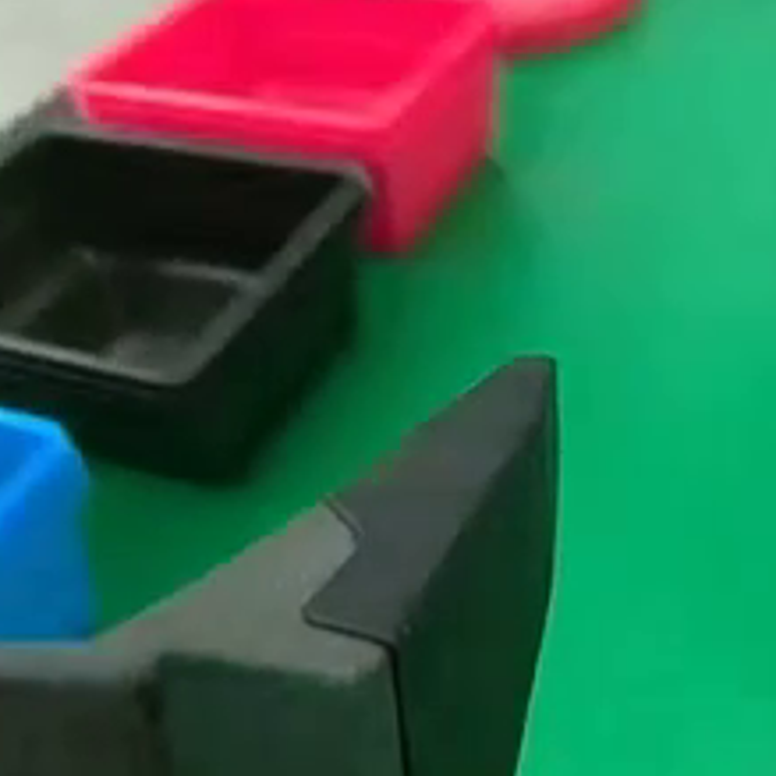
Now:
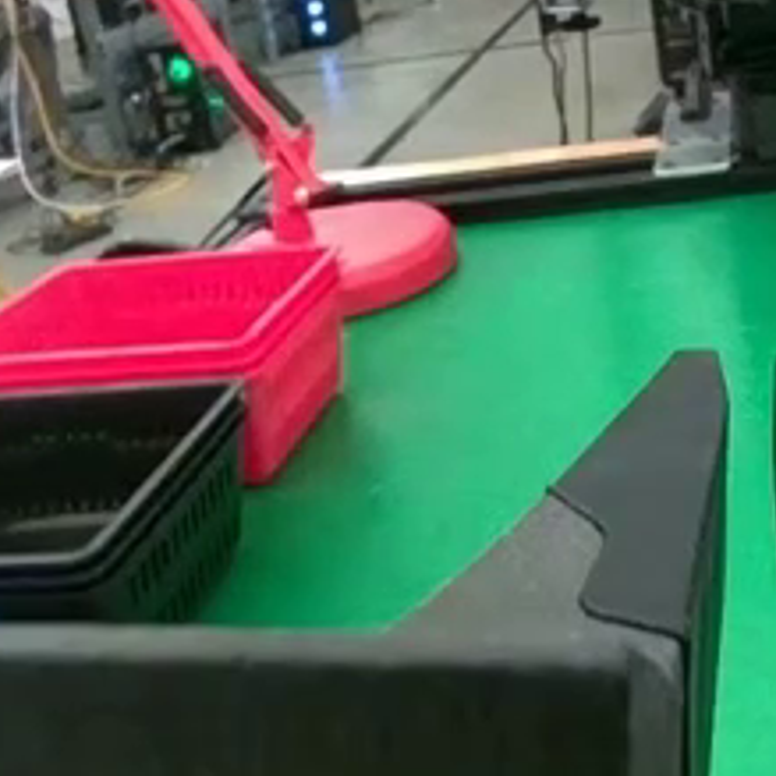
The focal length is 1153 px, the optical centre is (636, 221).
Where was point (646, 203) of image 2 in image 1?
out of view
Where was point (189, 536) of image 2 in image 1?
[303, 335]
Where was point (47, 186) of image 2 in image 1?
out of view
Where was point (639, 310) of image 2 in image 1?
out of view
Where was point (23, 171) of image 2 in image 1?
out of view
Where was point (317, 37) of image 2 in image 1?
out of view
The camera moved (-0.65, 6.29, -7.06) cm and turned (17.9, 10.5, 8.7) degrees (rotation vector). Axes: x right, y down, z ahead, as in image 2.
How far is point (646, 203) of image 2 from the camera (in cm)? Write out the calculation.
Match in image 1: out of view, so can't triangulate
Depth ≈ 76.5 cm
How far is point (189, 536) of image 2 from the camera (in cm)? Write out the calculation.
Match in image 1: (303, 335)
Lens distortion: small
Corrected for the turn = (303, 335) rotated by (-17.9, -10.5, -8.7) degrees = (67, 827)
Disparity in y = 827 − 536 = 291 px
Pixels from centre = 827 − 221 = 606 px
Depth = (focal length × move down − pixels from centre × move ahead) ÷ disparity = (1153 × 6.29 − 606 × (-7.06)) ÷ 291 = (7252.37 − (-4278.36)) ÷ 291 = 11530.73 ÷ 291 = 39.6 cm
